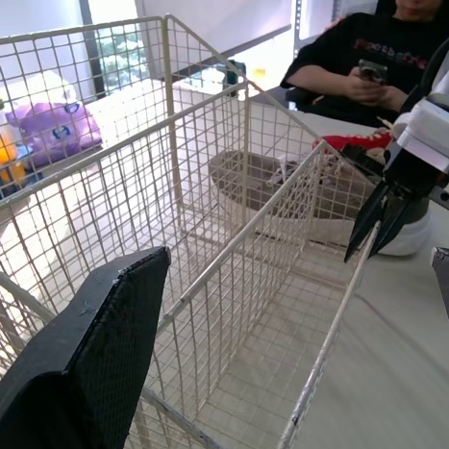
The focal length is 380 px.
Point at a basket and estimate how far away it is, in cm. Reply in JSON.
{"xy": [258, 293], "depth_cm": 34.8}
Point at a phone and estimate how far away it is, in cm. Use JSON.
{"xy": [371, 71], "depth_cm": 96.5}
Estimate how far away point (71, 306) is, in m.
0.07
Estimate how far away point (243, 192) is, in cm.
42.4
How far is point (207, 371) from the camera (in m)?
0.29
